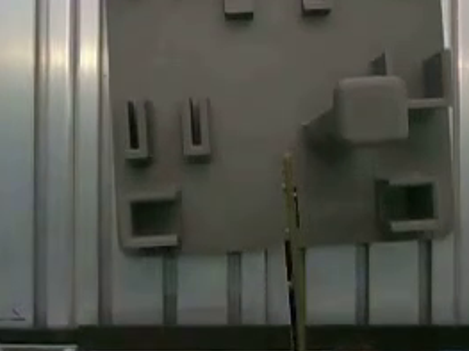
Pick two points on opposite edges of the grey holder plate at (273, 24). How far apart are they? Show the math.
True size ≈ 20.1 cm
Edge pixels: (111, 82), (449, 63)
Apparent size = √((449 − 111)² + (82 − 63)²) = 339 px
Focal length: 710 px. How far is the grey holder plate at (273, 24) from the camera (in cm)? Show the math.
Distance = focal length × true size / apparent size = 710 × 20.1 / 339 = 42.1 cm
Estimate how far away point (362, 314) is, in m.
0.438
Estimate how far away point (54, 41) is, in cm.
43.8
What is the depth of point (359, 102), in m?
0.298
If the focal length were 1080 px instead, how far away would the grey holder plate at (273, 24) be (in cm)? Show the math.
Distance = focal length × true size / apparent size = 1080 × 20.1 / 339 = 64.0 cm
